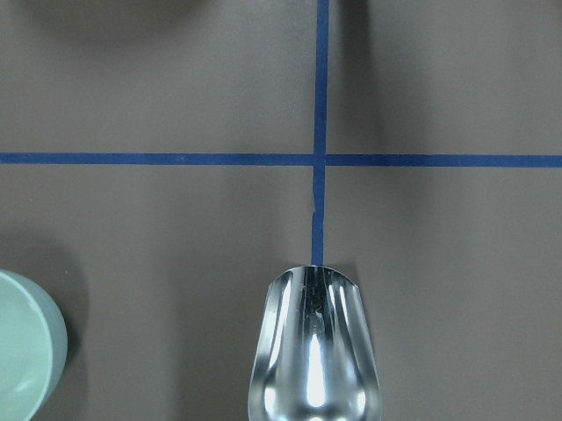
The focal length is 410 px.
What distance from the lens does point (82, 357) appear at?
0.358 m

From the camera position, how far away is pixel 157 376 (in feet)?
1.153

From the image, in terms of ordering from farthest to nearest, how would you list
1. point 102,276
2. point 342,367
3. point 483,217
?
point 102,276 > point 483,217 > point 342,367

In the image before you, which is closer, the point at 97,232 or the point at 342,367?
the point at 342,367

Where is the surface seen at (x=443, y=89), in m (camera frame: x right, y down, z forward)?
(0.136, -0.101, 0.342)

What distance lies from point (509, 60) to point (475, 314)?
21.3 centimetres

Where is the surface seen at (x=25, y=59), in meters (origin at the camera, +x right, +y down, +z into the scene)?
(-0.238, -0.139, 0.374)

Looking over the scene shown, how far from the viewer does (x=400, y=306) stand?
13.29 inches

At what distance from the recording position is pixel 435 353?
333mm

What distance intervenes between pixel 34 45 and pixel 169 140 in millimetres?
158

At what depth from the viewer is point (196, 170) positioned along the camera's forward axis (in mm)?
356

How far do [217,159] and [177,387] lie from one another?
0.200m

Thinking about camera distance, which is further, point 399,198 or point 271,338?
point 399,198

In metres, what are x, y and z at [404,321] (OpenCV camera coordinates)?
(0.101, 0.093, 0.337)

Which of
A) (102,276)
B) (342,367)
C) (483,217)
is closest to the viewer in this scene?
(342,367)

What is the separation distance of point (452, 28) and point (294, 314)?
0.273m

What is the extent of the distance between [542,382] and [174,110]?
38.2 centimetres

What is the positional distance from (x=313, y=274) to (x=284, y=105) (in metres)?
0.147

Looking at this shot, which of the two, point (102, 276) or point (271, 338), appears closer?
point (271, 338)

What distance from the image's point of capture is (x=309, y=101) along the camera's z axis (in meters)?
0.350

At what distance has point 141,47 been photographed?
365mm

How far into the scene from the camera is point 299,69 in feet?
1.156

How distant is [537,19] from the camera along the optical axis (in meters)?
0.337
